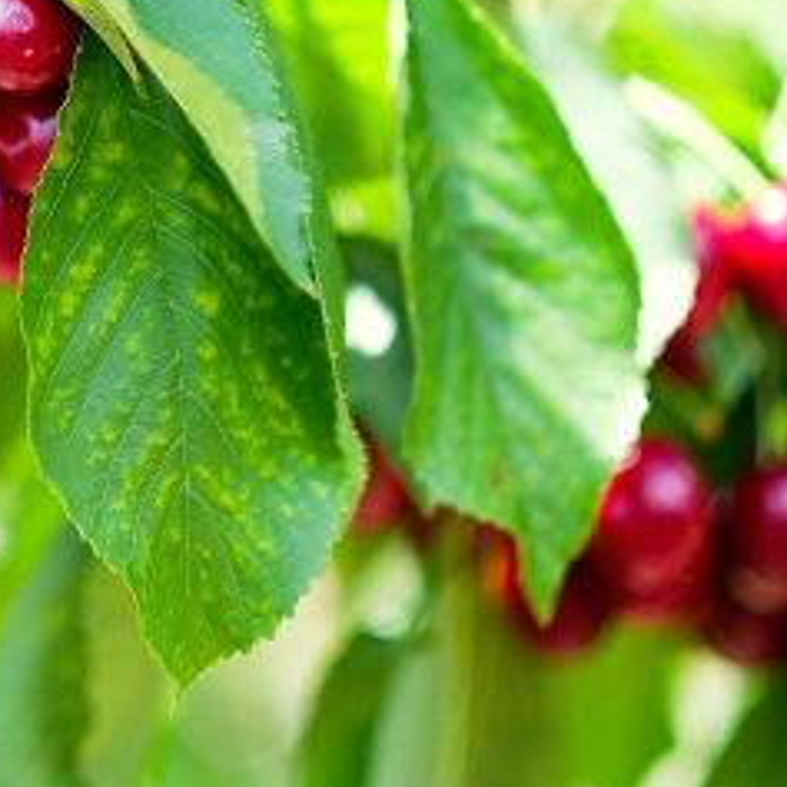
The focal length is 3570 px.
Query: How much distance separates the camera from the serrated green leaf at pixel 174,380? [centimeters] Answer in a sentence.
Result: Along the camera's viewing axis, the serrated green leaf at pixel 174,380 is 49.2 centimeters out.
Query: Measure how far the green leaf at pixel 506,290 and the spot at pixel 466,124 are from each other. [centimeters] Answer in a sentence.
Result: Measured point to point, the green leaf at pixel 506,290 and the spot at pixel 466,124 are 2.6 centimeters apart.
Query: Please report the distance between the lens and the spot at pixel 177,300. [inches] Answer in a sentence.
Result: The camera is separated from the spot at pixel 177,300 by 19.4 inches.
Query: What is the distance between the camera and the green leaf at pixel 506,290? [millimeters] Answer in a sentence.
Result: In this image, the depth of the green leaf at pixel 506,290 is roughly 547 millimeters.
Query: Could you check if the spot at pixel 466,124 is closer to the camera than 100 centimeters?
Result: yes
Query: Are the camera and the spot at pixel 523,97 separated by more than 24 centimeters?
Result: yes
